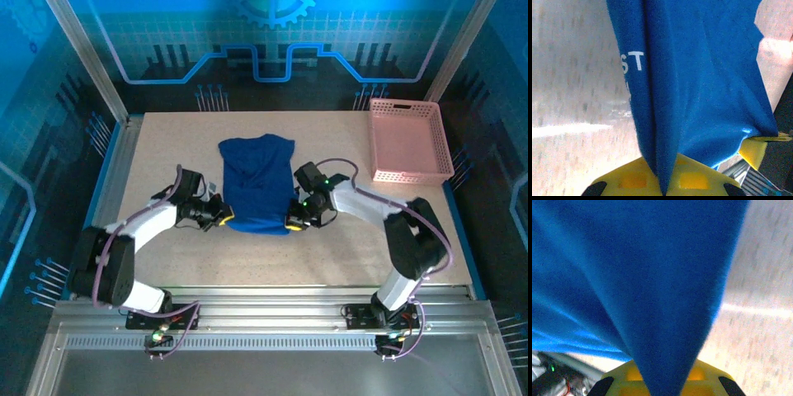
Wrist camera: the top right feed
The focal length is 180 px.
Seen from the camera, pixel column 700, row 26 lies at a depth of 17.0 centimeters.
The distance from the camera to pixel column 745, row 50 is 23.9 centimeters.
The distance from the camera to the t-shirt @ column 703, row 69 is 18.9 centimeters.
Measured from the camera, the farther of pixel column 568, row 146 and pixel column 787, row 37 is pixel column 787, row 37.
